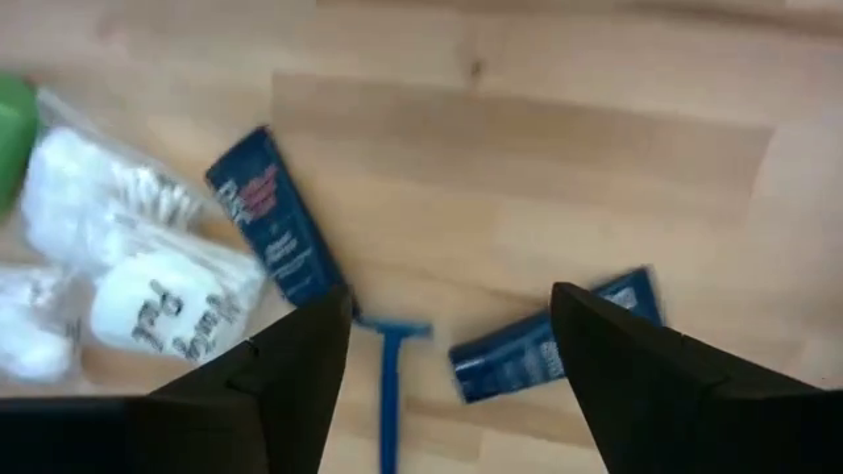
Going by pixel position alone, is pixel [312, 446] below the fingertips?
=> Yes.
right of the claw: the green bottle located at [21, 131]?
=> no
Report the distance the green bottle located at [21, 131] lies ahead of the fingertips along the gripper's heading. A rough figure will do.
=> About 5 in, forward only.
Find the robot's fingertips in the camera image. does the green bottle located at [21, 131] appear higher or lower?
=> In the camera image, the green bottle located at [21, 131] appears higher than the robot's fingertips.
